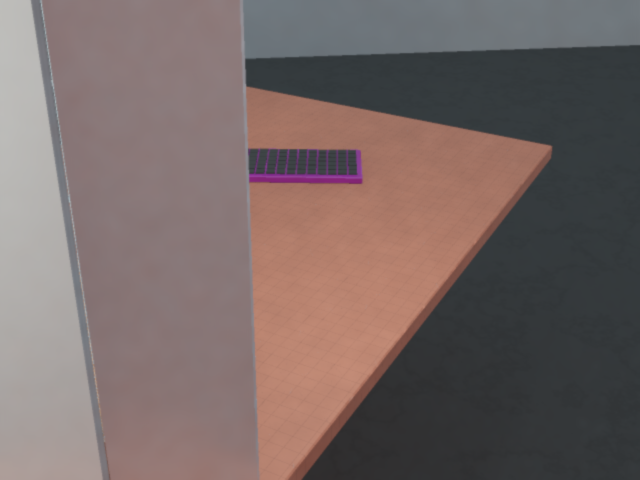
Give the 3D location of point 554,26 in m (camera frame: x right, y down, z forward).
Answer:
(1.199, -1.091, 4.534)

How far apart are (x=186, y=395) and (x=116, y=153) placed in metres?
0.269

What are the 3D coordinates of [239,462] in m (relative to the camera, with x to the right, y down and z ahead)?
(-0.086, 0.237, 0.943)

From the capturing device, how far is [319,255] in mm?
1402

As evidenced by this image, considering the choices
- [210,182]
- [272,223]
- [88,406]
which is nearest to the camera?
[210,182]

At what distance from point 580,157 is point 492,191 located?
188.7cm

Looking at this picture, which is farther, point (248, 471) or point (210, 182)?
point (248, 471)

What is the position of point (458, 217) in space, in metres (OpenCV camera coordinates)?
(0.237, -0.039, 1.519)

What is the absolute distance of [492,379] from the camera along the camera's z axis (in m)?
2.172

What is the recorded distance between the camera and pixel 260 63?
4328 mm

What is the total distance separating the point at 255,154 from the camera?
1.705 m

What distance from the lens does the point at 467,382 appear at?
2161 mm

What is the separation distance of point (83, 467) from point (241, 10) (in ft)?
1.593

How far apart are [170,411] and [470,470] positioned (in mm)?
1159

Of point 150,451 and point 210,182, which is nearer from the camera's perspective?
point 210,182

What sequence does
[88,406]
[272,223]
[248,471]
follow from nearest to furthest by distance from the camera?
[88,406]
[248,471]
[272,223]

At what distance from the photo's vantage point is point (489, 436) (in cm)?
199.1

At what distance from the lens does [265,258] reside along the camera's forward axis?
4.568ft

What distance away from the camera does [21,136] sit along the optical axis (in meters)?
0.724

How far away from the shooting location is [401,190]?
63.39 inches

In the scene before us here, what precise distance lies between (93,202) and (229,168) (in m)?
0.120

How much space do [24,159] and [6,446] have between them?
333mm

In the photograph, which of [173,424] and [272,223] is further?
[272,223]
